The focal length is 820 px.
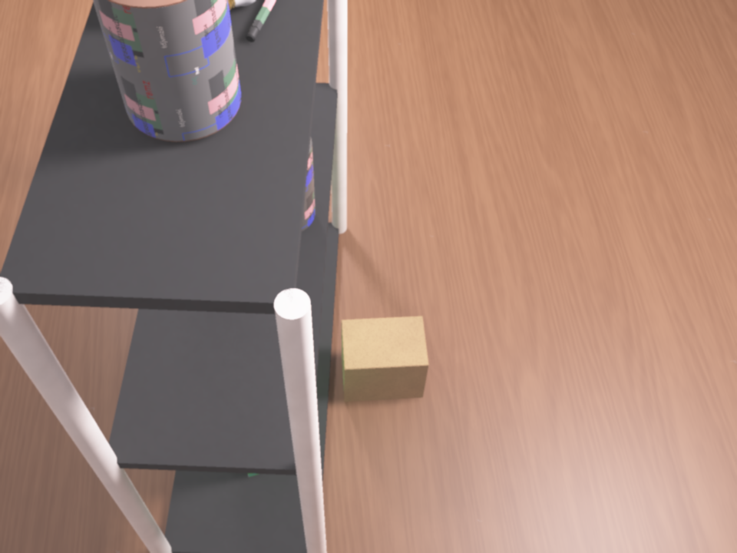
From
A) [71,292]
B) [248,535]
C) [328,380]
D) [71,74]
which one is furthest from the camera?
[328,380]

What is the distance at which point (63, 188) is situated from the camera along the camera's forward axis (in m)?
0.499

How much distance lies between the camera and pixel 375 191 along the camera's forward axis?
1.176 meters

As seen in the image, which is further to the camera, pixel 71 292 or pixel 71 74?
pixel 71 74

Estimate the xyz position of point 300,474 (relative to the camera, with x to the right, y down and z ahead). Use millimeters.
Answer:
(-54, 156, 651)

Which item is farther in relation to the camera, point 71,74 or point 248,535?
point 248,535

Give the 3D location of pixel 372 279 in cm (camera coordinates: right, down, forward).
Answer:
(0.6, 0.4, 109.2)

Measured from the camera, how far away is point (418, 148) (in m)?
1.224

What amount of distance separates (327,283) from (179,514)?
340 mm

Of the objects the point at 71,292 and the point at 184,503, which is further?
the point at 184,503

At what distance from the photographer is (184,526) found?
0.891 m

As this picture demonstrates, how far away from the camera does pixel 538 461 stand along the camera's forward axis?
954 mm

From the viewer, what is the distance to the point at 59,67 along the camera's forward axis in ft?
4.274

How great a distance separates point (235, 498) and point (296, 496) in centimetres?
6.8

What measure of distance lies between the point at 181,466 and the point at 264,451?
0.068 m

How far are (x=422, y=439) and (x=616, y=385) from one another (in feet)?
0.826

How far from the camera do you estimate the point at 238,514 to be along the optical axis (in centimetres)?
89.9

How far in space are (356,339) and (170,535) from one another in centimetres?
29.2

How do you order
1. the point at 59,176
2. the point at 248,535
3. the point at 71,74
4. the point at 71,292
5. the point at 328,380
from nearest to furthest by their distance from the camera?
the point at 71,292 → the point at 59,176 → the point at 71,74 → the point at 248,535 → the point at 328,380

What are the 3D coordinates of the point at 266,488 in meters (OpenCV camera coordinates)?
(-0.114, 0.235, 0.917)

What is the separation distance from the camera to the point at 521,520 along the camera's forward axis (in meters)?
0.915

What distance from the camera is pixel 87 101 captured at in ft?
1.774

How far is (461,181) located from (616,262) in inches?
9.61
